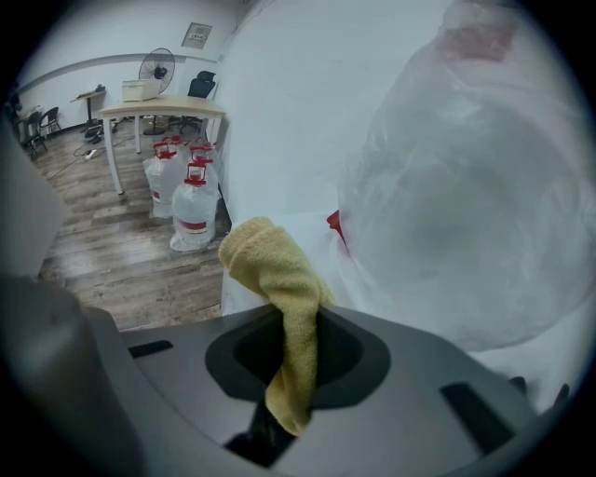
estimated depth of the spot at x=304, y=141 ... 38.5 cm
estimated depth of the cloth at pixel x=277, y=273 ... 9.1 cm
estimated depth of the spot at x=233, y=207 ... 94.2 cm
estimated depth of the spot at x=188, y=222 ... 68.7 cm
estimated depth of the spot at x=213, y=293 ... 73.0 cm
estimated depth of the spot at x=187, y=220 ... 67.7 cm
